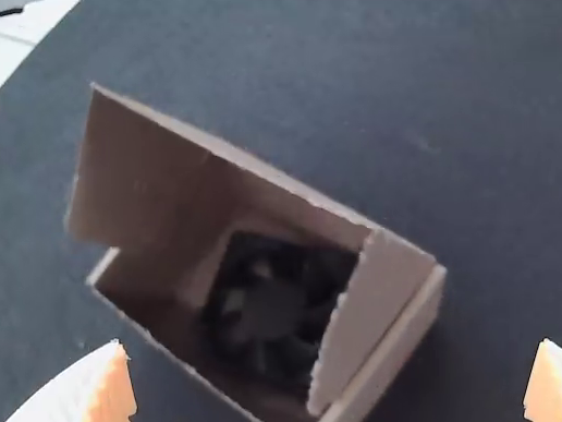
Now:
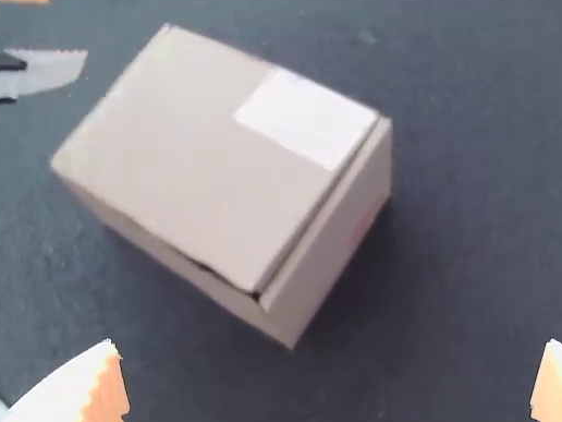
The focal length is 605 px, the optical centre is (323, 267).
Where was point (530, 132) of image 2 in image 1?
out of view
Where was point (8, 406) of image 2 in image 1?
out of view
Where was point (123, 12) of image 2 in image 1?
[160, 83]
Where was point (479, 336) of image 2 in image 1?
out of view
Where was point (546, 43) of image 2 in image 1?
out of view
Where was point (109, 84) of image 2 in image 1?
hidden
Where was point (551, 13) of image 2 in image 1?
out of view
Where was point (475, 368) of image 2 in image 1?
out of view
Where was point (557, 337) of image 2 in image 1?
out of view
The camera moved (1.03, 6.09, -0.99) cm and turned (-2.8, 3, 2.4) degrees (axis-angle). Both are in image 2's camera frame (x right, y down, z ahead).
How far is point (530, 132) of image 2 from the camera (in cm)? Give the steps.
Match in image 1: out of view, so can't triangulate
Depth by eye ~ 41.9 cm
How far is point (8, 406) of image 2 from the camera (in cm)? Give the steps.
Match in image 1: out of view, so can't triangulate
Depth by eye ~ 38.5 cm
